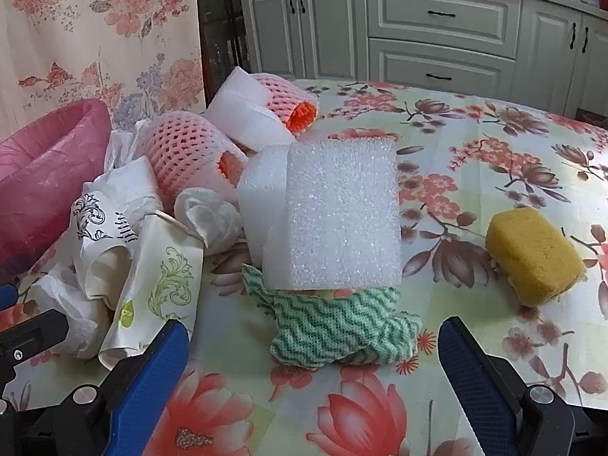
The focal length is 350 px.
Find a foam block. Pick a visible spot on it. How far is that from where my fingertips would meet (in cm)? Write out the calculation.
Where the fingertips would meet: at (316, 328), depth ~ 12.9 cm
Foam block: at (341, 240), depth ~ 14.3 cm
Forward = object depth - fingertip depth = 14.3 - 12.9 = 1.4 cm
Right of the fingertips ~ 1.0 cm
Down from the fingertips ~ -3.3 cm
Straight-line distance = sqrt(forward**2 + right**2 + down**2) = sqrt(1.4**2 + 1.0**2 + (-3.3)**2) = 3.7 cm
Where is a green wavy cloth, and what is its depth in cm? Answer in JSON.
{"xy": [357, 329], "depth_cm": 16.8}
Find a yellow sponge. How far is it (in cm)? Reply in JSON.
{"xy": [542, 265], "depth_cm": 17.8}
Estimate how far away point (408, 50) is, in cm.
149.1
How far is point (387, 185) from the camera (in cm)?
15.5
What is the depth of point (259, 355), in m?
0.193
